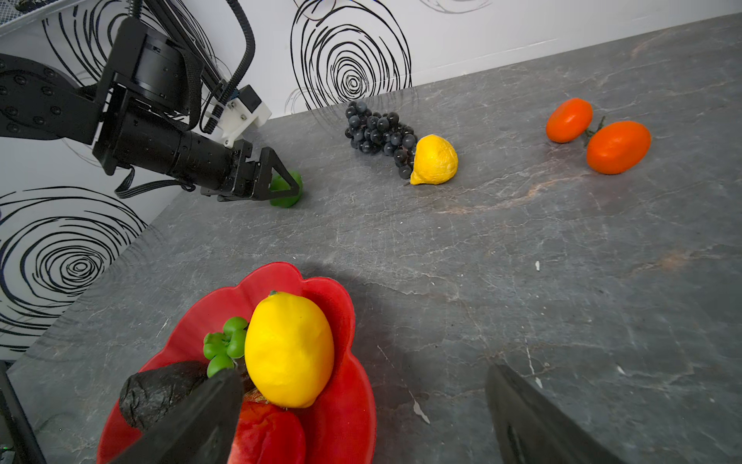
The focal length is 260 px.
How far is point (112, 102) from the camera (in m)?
0.253
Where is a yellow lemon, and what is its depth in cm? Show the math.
Position in the image: (290, 350)
Edge pixels: (245, 342), (333, 359)
Size in pixels = √((333 - 245)² + (359 - 342)²) = 90 px
Physical size ≈ 6.9 cm
Distance = focal length × physical size / size in pixels = 260 × 6.9 / 90 = 19.9 cm
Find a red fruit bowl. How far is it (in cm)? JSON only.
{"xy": [338, 422], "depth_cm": 19.9}
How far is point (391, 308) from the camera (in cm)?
25.3
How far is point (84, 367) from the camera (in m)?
0.376
